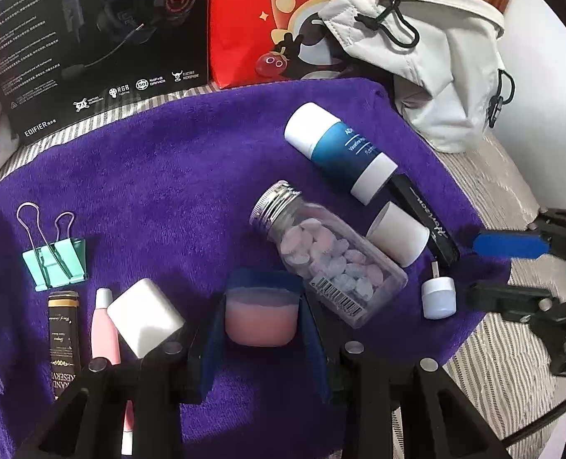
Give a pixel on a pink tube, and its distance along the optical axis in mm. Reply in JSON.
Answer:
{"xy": [103, 330], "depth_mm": 93}

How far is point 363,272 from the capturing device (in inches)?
4.43

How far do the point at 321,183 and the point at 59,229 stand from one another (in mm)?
183

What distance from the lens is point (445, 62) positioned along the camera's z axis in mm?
155

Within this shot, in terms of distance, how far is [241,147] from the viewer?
174mm

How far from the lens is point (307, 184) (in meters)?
0.17

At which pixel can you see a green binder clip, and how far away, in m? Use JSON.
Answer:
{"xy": [55, 262], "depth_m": 0.099}

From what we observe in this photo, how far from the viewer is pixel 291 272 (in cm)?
12.5

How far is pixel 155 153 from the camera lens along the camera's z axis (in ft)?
0.50

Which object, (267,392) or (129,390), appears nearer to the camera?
(129,390)

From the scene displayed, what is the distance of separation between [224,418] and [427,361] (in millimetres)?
95

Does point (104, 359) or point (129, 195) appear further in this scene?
point (129, 195)

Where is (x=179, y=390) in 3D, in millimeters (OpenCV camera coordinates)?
(-30, 48, 60)

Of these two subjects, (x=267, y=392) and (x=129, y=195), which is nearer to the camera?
(x=267, y=392)

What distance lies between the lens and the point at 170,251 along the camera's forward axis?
13.1cm

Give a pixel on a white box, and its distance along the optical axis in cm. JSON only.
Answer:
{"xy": [144, 316], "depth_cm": 9.1}

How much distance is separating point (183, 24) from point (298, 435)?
29.8 cm

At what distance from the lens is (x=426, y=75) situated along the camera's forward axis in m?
0.15

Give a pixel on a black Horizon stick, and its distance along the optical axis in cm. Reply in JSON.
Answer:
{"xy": [426, 217], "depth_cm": 16.4}

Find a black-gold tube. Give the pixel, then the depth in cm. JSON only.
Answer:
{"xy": [64, 337], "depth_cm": 8.7}

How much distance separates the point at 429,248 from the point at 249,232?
12.7cm

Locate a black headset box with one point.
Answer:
(101, 30)

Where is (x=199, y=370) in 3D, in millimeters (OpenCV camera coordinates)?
(-25, 44, 67)
